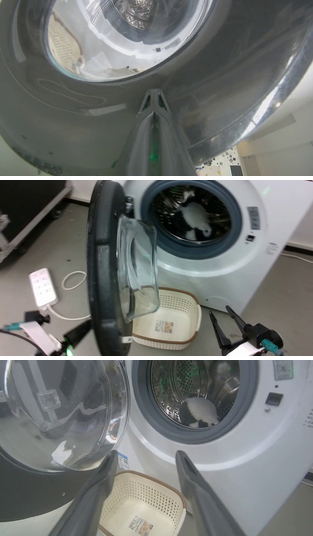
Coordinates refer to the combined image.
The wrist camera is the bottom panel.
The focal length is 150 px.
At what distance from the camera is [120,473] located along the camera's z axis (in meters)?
0.572

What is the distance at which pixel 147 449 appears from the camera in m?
0.552

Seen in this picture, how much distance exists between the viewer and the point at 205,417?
0.587m

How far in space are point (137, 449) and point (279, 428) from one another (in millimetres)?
436

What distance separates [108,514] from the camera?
0.566m

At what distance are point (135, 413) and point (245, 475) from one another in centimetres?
38.3

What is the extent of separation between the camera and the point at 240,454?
36.2 cm

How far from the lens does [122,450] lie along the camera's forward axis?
0.666 m

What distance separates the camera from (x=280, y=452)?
0.295m

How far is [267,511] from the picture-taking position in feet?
1.209

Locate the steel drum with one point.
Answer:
(197, 384)

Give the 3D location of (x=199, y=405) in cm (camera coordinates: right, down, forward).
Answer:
(17.1, -17.2, 59.9)

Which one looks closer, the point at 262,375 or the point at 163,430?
the point at 262,375

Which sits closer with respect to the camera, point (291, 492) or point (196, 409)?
point (291, 492)

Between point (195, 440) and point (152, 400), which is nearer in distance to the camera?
point (195, 440)

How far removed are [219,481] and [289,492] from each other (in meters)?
0.144

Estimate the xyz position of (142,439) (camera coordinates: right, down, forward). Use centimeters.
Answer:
(-5.4, -3.1, 55.4)

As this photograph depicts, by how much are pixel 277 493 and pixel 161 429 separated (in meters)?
0.337
